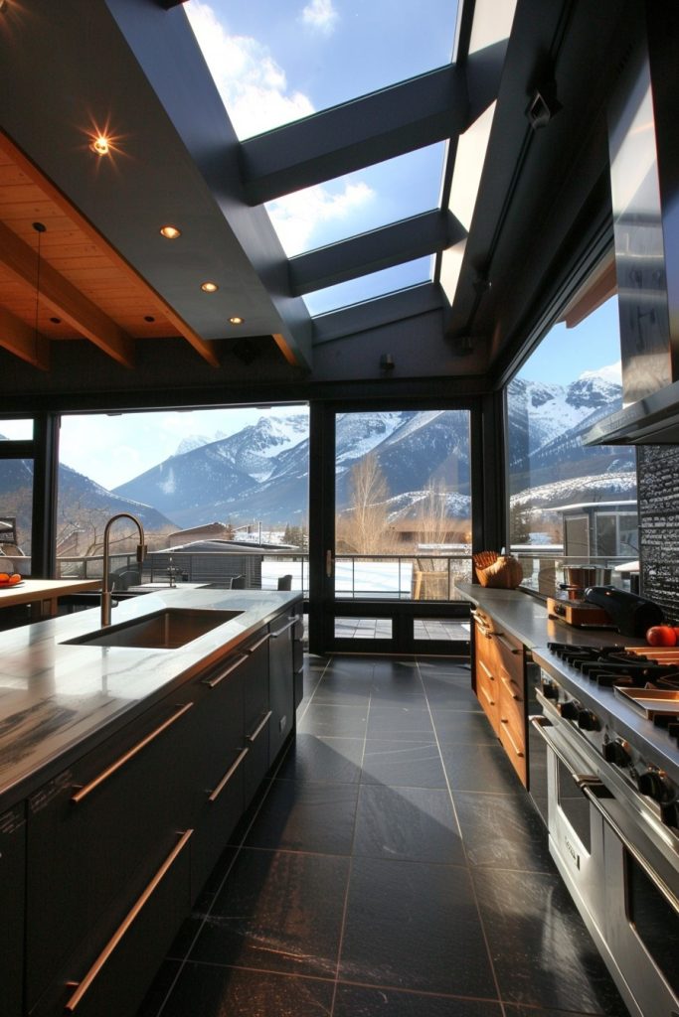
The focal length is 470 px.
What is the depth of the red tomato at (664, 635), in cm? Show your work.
Endpoints: (646, 635), (678, 635)
Physical span ≈ 10.4 cm
Span in the image = 678 - 646 = 32 px
Depth = focal length · physical span / span in the image = 470 · 10.4 / 32 = 152.8 cm
